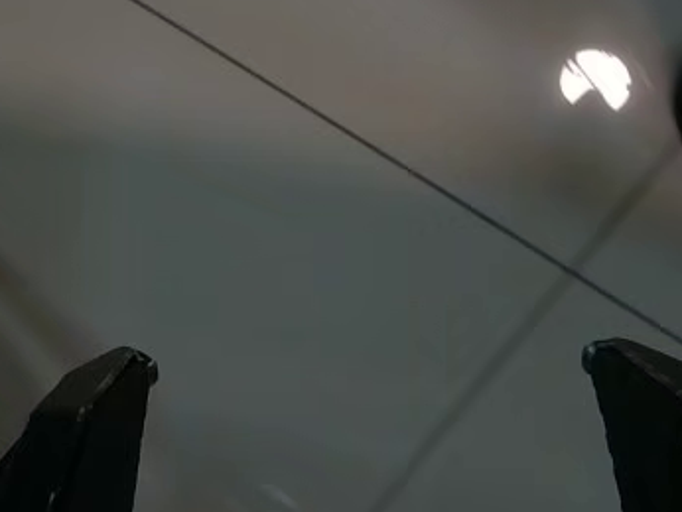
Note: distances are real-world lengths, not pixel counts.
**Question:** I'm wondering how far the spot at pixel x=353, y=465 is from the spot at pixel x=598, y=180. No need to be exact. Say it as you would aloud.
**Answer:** Fifteen inches.

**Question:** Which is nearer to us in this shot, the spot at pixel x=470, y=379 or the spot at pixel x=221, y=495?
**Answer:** The spot at pixel x=470, y=379.

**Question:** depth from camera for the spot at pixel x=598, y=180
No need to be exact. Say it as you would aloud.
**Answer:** Twenty-seven inches.

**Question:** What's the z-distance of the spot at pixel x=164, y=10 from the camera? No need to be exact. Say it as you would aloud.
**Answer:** Twenty-nine inches.

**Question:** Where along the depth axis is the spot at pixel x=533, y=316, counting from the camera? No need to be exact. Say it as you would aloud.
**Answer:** Twenty-nine inches.

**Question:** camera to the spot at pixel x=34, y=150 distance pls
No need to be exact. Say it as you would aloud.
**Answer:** Thirty-three inches.

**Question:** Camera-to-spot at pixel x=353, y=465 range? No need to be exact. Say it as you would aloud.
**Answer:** Thirty-four inches.

